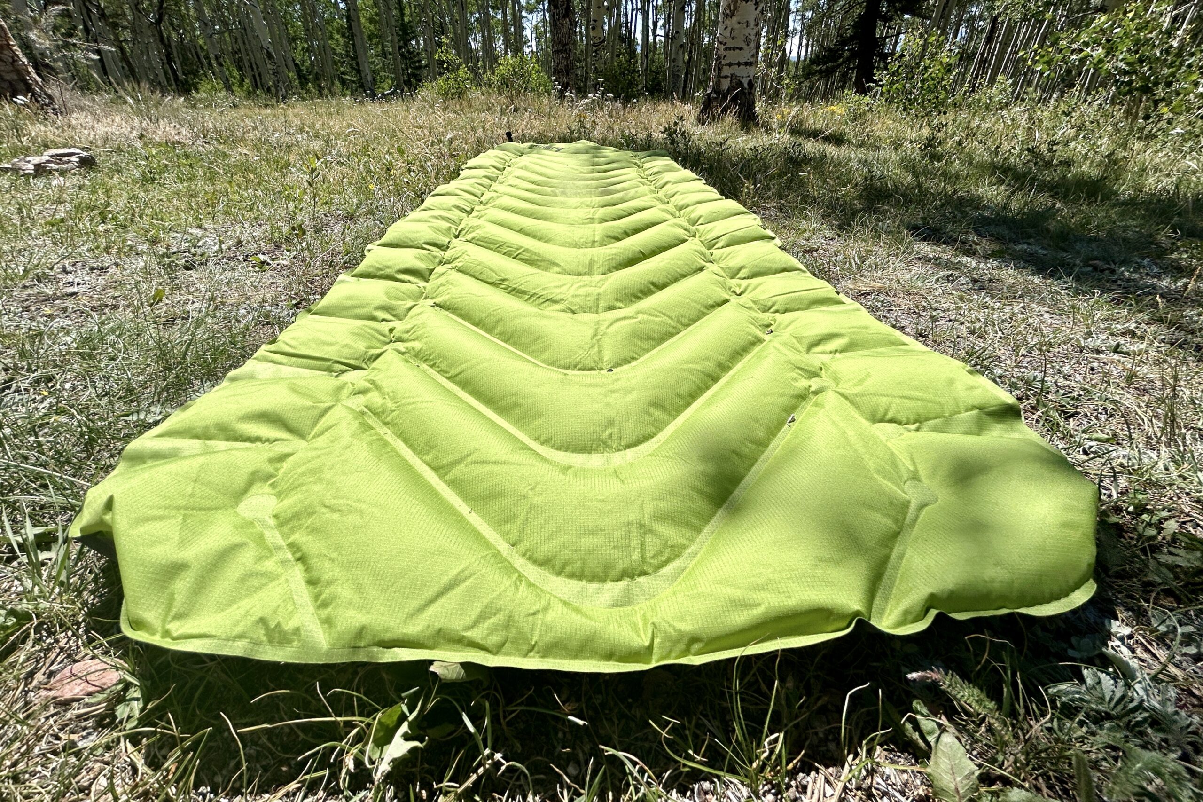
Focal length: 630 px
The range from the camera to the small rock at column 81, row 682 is 37 centimetres.
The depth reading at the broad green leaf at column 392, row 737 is 34 centimetres.
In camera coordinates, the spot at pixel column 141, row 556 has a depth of 38 centimetres.
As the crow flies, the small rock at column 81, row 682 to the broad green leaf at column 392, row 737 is 20 centimetres.
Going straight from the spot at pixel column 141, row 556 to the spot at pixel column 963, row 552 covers 51 centimetres.
